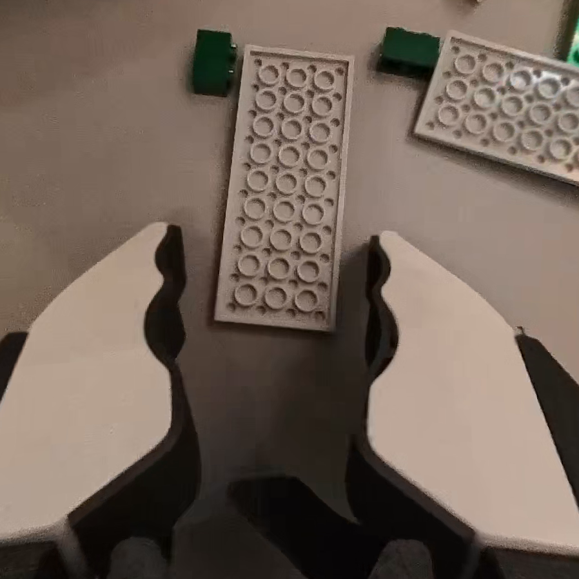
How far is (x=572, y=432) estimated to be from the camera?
7.6 cm

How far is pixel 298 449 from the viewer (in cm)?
13.8

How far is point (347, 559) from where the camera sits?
0.444 feet

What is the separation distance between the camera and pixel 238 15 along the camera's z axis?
15.5 centimetres

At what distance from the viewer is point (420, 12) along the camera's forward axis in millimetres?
159

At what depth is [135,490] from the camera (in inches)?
2.63

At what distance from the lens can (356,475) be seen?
7.6 cm

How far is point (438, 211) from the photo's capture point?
0.492 feet
